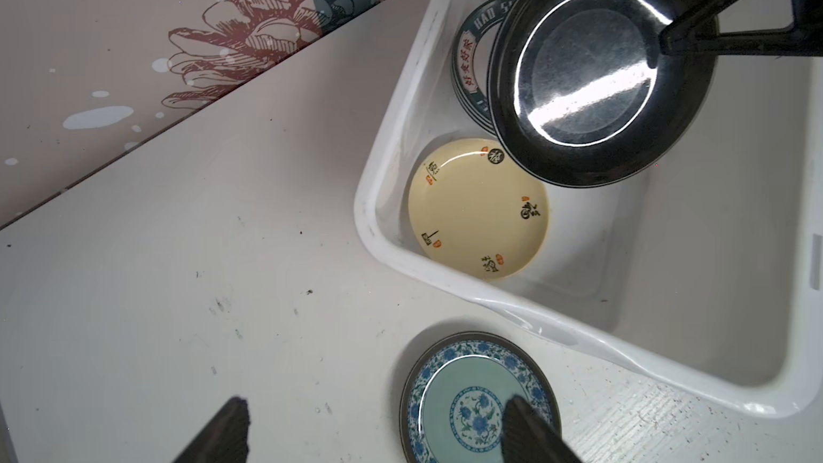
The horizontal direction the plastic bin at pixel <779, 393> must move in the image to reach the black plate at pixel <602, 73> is left.
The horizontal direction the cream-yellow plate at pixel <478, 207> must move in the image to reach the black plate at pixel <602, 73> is right.
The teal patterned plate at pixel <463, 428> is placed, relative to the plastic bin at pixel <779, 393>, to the left in this shot.
